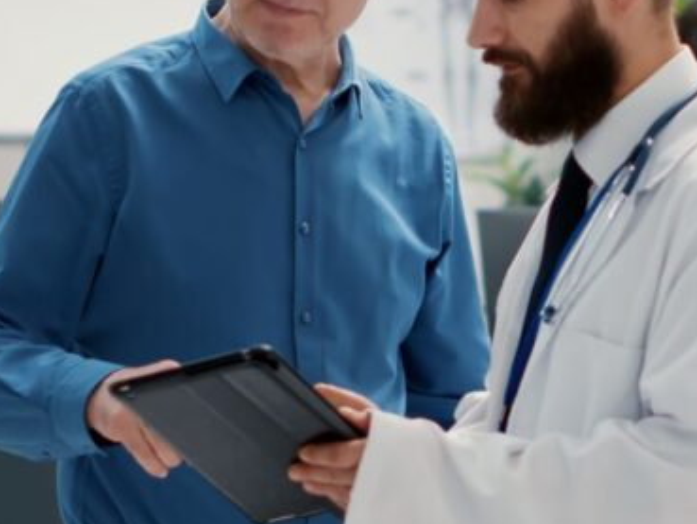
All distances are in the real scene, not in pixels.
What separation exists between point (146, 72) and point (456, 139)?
9.98 ft

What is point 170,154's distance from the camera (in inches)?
77.9

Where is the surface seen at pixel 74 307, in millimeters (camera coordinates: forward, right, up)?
(1974, -244, -40)

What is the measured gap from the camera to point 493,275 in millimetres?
3579

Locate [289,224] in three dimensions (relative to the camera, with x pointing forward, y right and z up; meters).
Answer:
(2.01, -0.05, 0.03)

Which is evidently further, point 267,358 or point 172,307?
point 172,307

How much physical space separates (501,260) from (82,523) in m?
1.64

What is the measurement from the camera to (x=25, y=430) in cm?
186

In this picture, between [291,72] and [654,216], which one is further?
[291,72]

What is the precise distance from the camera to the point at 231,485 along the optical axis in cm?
173

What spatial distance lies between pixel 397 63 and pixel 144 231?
3.10 meters

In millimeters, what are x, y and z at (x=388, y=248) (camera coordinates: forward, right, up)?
(2075, 37, 12)

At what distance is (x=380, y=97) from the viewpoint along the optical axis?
2.17 m

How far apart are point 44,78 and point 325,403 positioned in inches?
126

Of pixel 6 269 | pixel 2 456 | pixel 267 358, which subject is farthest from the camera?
pixel 2 456

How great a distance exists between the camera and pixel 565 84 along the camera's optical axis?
5.67ft

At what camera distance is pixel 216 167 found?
6.53 feet

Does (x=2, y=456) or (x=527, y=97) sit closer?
(x=527, y=97)

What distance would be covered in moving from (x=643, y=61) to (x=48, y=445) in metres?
0.59

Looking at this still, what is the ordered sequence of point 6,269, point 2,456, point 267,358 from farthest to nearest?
point 2,456 > point 6,269 > point 267,358

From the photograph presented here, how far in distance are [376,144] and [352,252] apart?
0.13 metres

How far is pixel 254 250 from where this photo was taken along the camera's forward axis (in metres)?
1.99

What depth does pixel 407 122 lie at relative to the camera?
2.18m
